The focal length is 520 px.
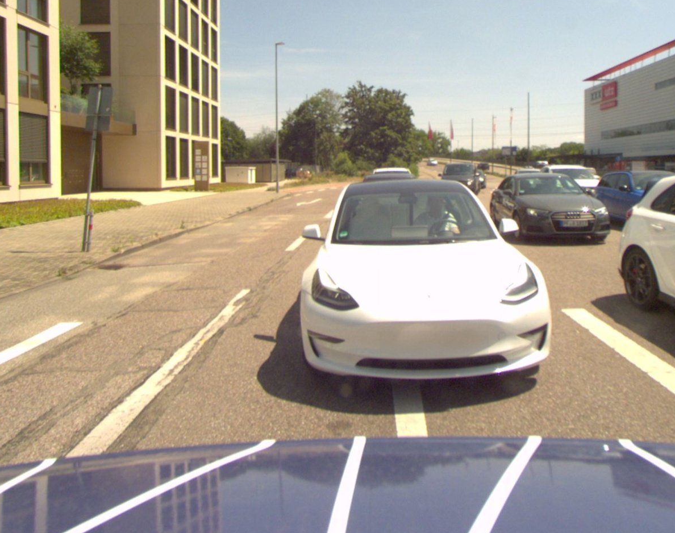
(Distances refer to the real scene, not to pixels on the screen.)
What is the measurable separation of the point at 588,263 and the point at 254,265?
590cm

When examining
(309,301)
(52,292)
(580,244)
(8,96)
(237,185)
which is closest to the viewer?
(309,301)

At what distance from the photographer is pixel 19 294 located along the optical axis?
851 cm

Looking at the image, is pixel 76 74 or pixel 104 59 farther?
pixel 104 59

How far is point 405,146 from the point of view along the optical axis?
2964 inches

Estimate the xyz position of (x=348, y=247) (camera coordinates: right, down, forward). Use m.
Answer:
(0.15, -0.27, 6.47)

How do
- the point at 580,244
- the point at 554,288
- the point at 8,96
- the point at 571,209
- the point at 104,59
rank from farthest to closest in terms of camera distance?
the point at 104,59 → the point at 8,96 → the point at 580,244 → the point at 571,209 → the point at 554,288

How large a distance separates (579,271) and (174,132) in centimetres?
3396

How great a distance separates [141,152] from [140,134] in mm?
1185

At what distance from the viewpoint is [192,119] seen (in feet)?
132

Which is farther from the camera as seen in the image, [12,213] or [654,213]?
[12,213]

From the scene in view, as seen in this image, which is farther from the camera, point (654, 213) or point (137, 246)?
point (137, 246)

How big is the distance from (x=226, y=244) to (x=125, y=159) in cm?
2602

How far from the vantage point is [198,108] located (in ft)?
137

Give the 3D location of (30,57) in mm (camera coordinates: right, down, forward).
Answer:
(-13577, -9338, 22361)

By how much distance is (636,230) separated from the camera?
533 cm

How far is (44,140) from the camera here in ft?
73.9

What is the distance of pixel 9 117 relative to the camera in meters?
20.0

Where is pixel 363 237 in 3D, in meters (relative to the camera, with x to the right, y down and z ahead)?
(0.31, -0.36, 5.86)

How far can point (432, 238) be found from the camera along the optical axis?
562 centimetres

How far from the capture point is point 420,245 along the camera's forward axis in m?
4.90

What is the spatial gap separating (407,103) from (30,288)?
2889 inches

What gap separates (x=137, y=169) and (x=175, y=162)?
324 cm
